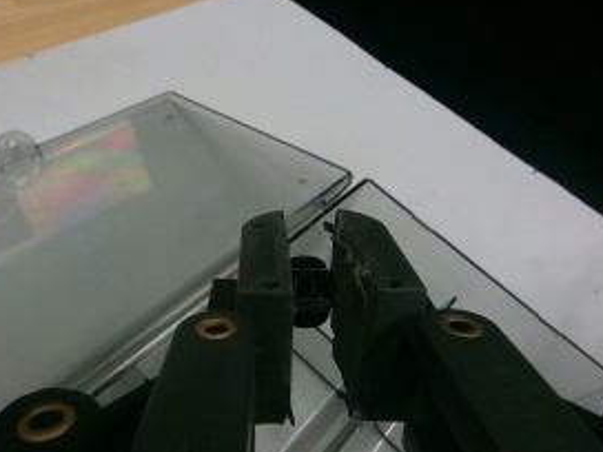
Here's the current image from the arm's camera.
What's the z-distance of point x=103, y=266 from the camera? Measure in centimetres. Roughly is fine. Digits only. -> 20
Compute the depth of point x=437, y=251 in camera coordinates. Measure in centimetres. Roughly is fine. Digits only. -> 20
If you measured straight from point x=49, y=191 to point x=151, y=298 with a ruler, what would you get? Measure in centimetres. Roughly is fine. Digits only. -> 7
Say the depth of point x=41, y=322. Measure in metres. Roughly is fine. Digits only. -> 0.18
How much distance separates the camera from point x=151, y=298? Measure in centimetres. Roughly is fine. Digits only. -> 19
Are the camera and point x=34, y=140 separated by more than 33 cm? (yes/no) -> no
